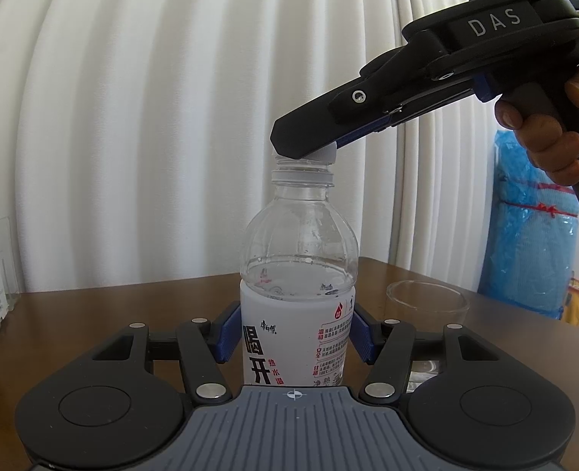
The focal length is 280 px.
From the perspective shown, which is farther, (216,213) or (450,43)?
(216,213)

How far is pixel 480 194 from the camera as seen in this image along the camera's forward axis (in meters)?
0.989

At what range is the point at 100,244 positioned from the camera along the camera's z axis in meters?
0.400

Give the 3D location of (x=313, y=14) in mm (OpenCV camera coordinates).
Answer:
(51, -516, 517)

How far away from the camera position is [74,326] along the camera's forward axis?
0.265 meters

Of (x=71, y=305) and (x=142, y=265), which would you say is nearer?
(x=71, y=305)

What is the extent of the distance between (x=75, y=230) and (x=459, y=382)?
520mm

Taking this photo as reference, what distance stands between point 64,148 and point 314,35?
0.555 metres

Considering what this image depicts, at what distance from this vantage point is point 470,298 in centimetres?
41.1

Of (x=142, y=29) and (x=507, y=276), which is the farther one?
(x=507, y=276)

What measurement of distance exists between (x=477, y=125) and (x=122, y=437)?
4.190 ft

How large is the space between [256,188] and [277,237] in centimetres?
45.2

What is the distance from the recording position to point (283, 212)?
128mm

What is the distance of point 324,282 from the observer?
12.1 cm

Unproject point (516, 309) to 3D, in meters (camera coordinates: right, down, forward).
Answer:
(0.389, 0.124, 0.362)

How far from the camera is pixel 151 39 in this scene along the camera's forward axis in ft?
1.261

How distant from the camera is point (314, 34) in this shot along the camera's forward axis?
1.740 ft
